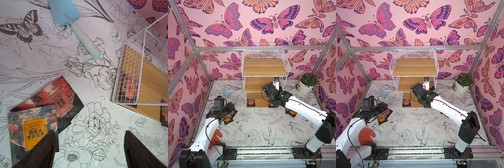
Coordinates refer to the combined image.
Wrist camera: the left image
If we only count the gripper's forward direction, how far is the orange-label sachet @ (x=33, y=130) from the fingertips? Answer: Around 0.057 metres
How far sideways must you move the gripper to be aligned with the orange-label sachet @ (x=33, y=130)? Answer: 0.107 metres left
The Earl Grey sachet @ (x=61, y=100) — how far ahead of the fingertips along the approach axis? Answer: Around 0.106 metres
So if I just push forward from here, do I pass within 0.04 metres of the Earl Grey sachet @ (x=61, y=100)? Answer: No
